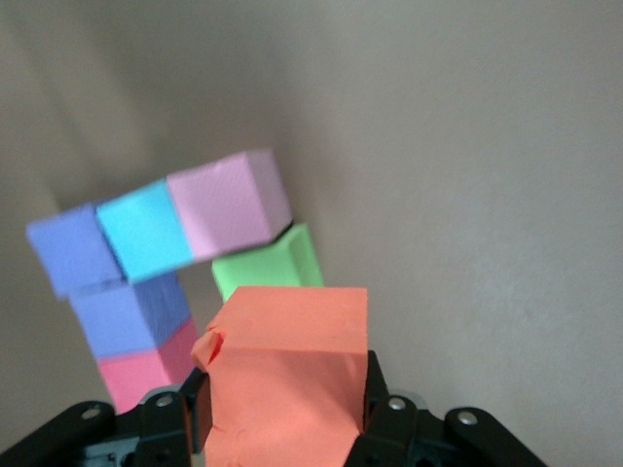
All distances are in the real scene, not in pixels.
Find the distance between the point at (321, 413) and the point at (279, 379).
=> 0.7 inches.
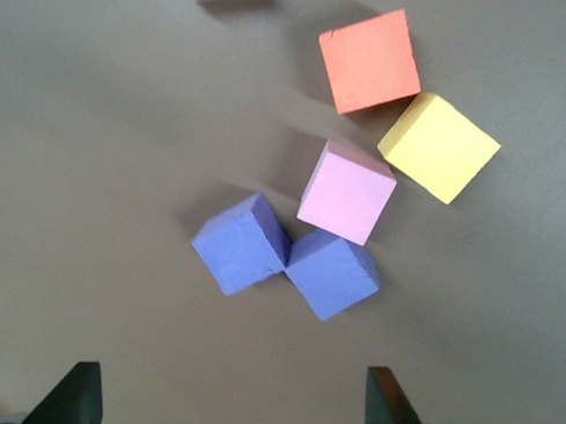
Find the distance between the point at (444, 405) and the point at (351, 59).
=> 14.7 inches.
